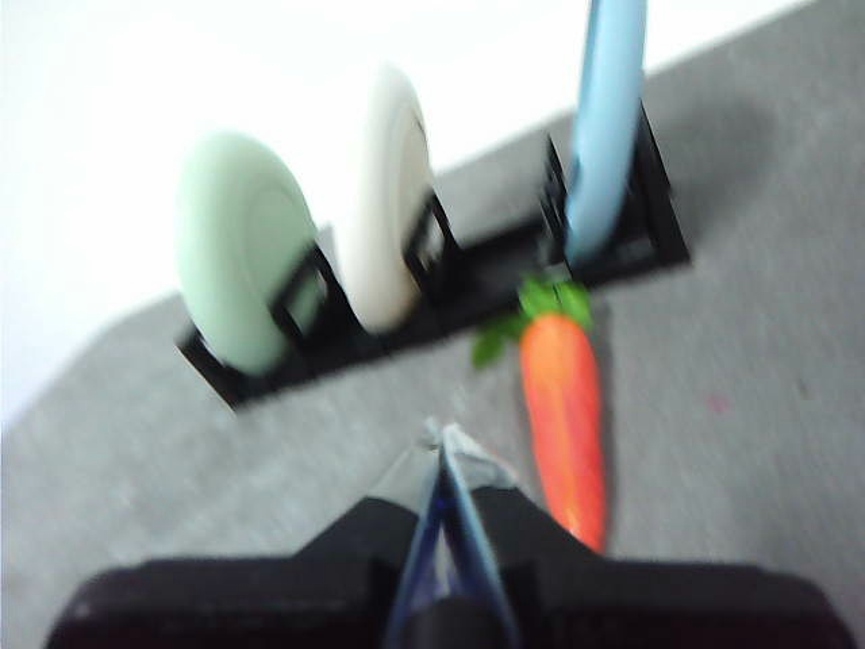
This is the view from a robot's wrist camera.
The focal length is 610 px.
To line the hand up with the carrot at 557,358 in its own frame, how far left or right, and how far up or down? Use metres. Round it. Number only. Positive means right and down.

(0.06, 0.06)

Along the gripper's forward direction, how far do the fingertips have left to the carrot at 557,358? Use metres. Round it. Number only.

0.18

